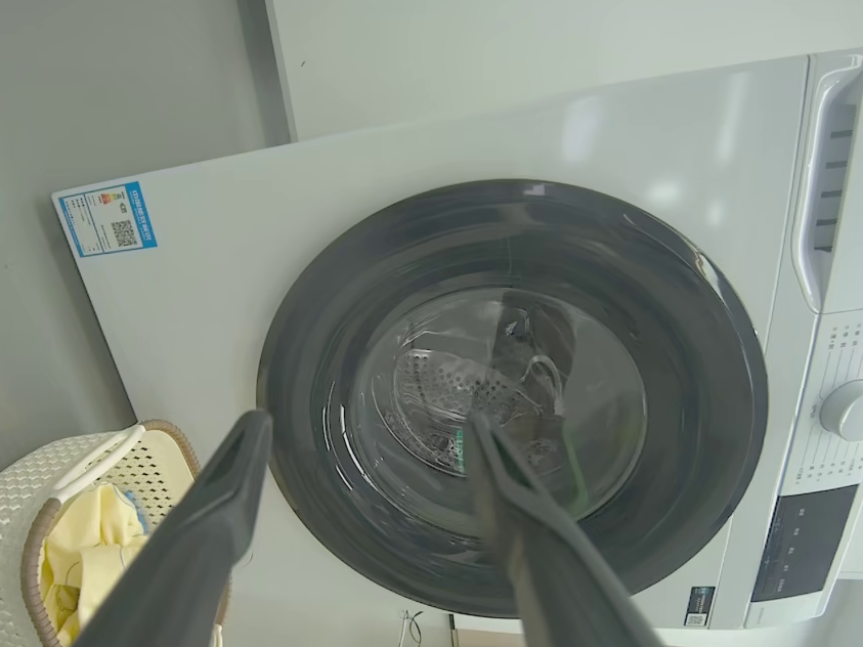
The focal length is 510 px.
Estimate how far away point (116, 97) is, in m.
0.66
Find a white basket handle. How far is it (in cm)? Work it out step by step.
Pixel: (75, 479)
Edge pixels: (55, 498), (142, 423)
Size in pixels = √((142 - 55)² + (498 - 423)²) = 115 px
Actual size ≈ 9.9 cm
Distance = focal length · actual size / size in pixels = 510 · 9.9 / 115 = 43.9 cm
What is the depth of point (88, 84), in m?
0.61
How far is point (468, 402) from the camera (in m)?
0.55
